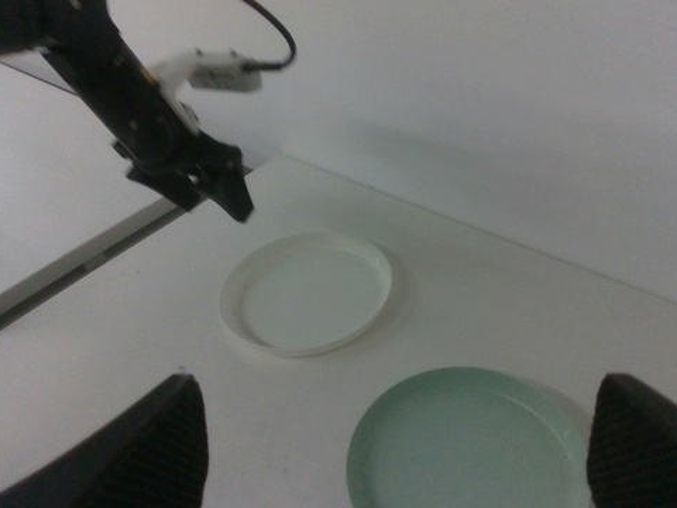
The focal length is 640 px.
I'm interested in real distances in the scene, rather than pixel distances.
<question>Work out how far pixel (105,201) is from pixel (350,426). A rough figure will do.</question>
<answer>50 centimeters</answer>
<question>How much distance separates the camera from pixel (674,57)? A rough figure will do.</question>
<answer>50 centimeters</answer>
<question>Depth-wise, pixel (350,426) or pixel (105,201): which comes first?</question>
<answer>pixel (350,426)</answer>
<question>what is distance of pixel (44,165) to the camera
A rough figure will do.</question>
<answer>96 centimeters</answer>
